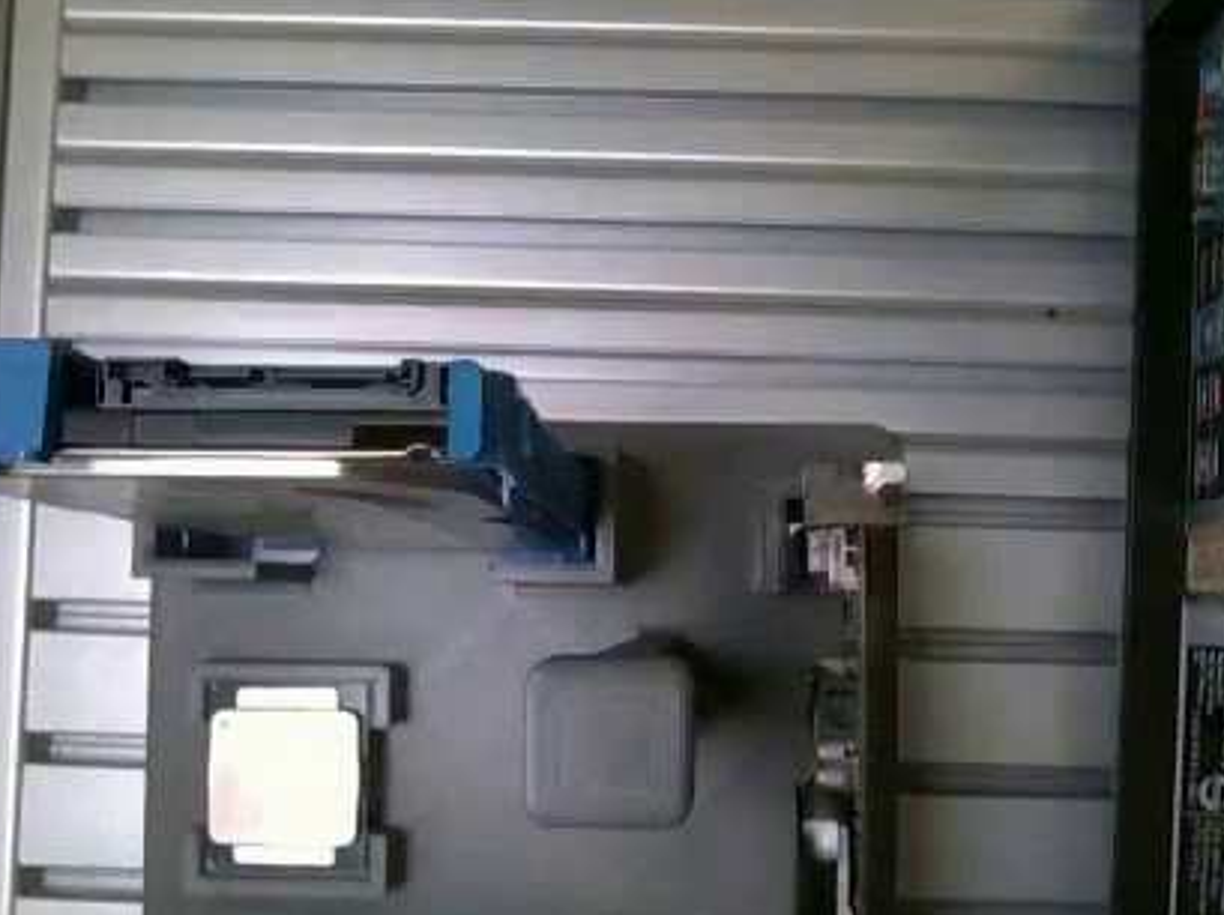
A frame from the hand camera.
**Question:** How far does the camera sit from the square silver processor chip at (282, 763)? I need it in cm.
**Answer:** 32.4cm

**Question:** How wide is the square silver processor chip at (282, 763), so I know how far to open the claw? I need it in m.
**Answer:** 0.042m

